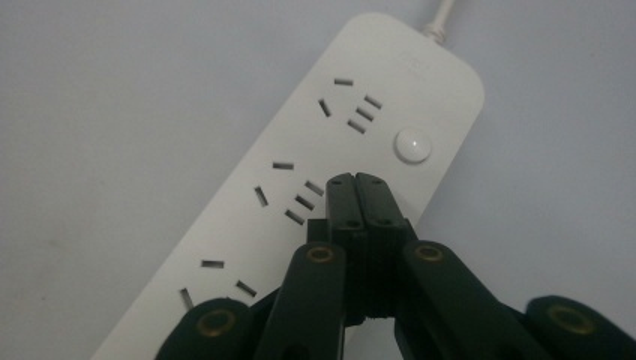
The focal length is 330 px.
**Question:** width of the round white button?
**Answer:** 14 millimetres

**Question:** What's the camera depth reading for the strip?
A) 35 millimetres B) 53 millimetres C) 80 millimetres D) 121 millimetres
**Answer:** D)

